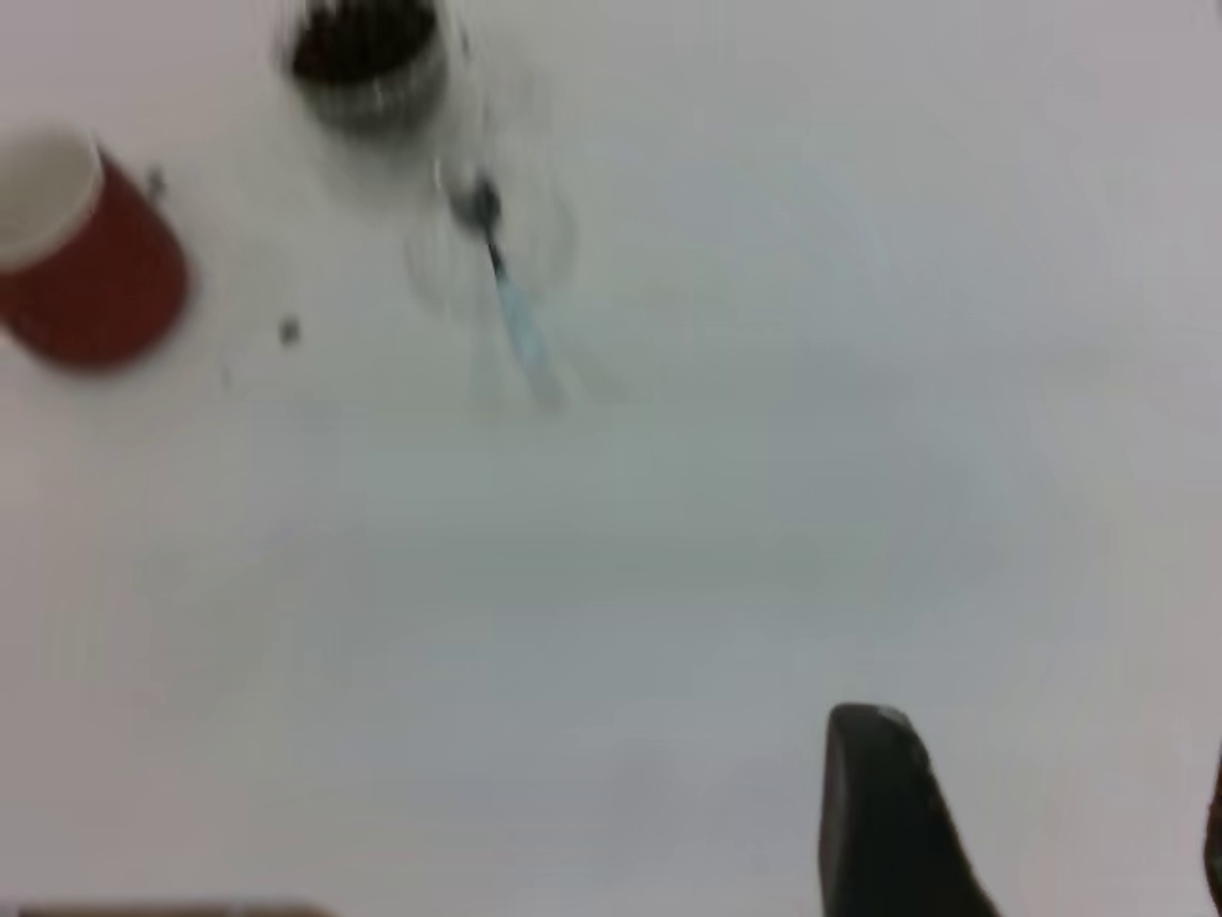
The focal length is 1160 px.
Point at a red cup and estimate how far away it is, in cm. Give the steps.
Position in the image: (90, 258)
Endpoints: (94, 140), (94, 367)
Size in the image = 367 - 140 = 227 px
Actual size ≈ 10.7 cm
Distance = focal length · actual size / size in the image = 1160 · 10.7 / 227 = 54.7 cm
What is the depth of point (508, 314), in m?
0.564
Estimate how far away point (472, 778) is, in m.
0.463
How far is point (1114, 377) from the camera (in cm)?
51.1
